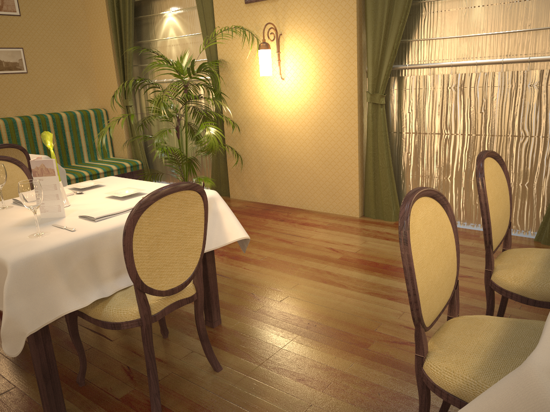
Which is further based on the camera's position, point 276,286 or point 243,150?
point 243,150

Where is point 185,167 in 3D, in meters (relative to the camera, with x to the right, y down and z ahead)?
(-0.91, -0.40, 4.86)

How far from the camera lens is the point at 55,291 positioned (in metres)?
1.82

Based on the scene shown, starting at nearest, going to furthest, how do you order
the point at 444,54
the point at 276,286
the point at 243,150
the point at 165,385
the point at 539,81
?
the point at 165,385
the point at 276,286
the point at 539,81
the point at 444,54
the point at 243,150

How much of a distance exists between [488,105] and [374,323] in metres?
2.12

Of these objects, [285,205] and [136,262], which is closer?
[136,262]

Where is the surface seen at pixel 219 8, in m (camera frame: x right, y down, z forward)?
(-0.56, -2.02, 4.85)

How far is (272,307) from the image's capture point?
9.32 feet

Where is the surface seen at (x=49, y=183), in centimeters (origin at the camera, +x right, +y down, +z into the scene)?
(-103, -10, 217)

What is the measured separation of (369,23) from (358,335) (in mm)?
2649

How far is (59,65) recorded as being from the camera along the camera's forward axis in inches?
239

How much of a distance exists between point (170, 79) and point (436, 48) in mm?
3331

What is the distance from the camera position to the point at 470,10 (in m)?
3.64

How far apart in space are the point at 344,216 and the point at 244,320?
2056 mm

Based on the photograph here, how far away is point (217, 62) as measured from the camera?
15.7ft

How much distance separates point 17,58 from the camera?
5668mm

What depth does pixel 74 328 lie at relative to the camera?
2.13 meters

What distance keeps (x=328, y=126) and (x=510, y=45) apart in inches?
62.5

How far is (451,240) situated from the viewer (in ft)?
5.44

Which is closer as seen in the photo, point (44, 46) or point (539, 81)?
point (539, 81)

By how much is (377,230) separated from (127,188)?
2231 millimetres

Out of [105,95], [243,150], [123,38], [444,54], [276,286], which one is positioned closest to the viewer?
[276,286]

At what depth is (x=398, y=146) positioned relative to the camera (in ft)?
13.9
